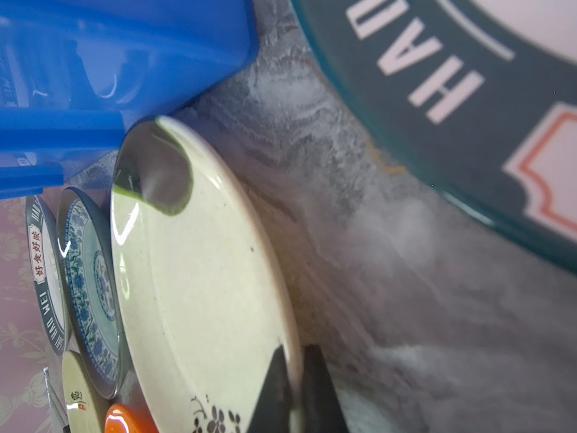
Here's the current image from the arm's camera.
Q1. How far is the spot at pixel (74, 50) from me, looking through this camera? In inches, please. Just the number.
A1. 2.8

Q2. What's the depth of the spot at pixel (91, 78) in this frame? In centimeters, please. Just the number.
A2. 8.8

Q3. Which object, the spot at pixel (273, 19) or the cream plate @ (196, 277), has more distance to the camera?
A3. cream plate @ (196, 277)

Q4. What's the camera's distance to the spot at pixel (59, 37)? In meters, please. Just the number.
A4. 0.065

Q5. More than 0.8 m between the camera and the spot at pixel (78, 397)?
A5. No

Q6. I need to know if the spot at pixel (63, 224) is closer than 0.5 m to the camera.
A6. Yes

